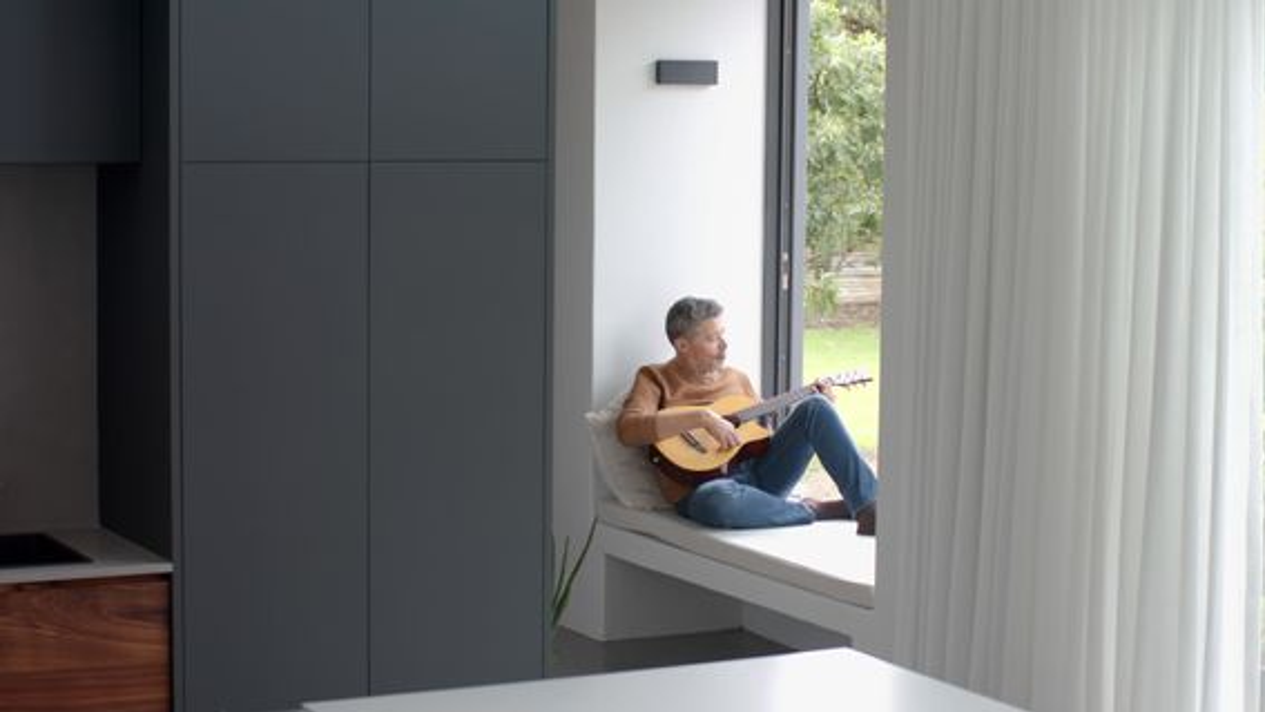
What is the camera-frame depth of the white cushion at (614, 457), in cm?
663.3
